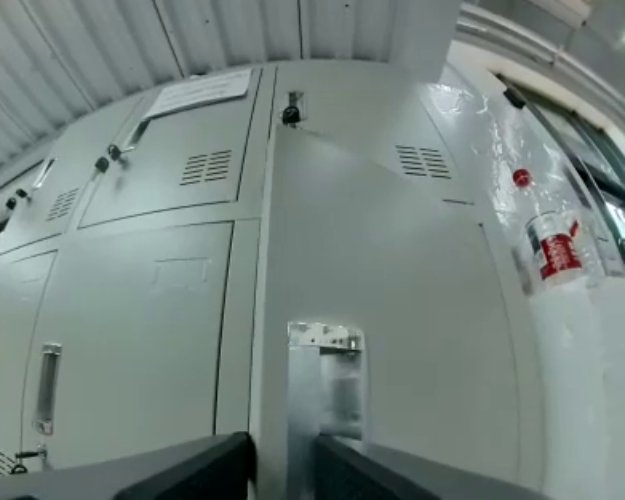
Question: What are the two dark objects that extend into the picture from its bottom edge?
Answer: The gripper's fingers

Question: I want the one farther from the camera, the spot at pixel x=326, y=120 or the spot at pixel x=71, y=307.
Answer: spot at pixel x=326, y=120

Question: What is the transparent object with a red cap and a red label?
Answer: A plastic bottle

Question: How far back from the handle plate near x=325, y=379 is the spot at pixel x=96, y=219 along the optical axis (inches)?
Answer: 7.0

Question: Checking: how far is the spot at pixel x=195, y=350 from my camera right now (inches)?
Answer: 7.3

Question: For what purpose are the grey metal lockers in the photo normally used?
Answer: Storing belongings

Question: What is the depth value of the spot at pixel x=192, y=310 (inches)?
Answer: 8.1

